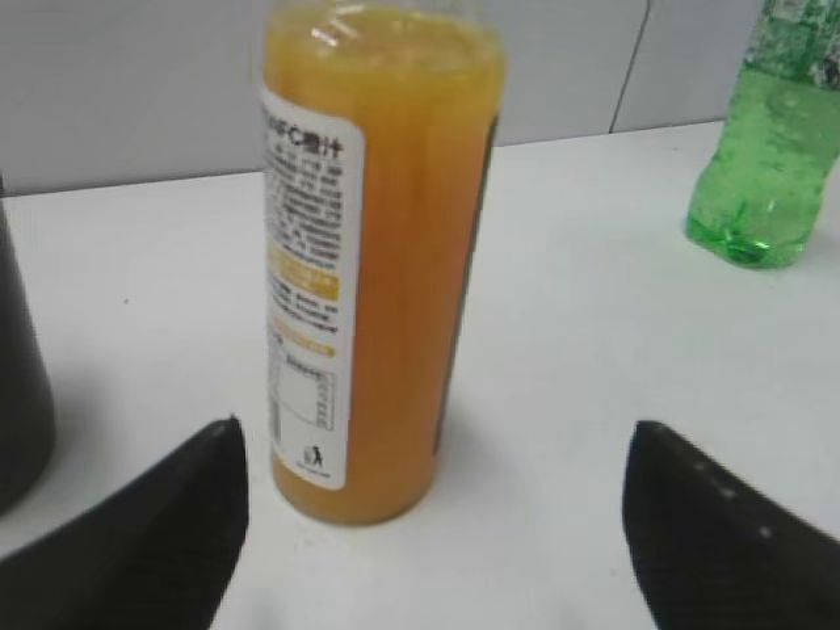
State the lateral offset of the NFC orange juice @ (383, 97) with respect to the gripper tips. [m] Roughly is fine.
Left by 0.01 m.

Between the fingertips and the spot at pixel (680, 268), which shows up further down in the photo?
The fingertips.

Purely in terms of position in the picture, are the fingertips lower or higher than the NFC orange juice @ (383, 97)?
Lower.

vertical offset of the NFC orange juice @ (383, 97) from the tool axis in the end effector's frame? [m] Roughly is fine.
Up by 0.06 m.

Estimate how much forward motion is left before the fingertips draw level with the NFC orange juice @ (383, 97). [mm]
31 mm.

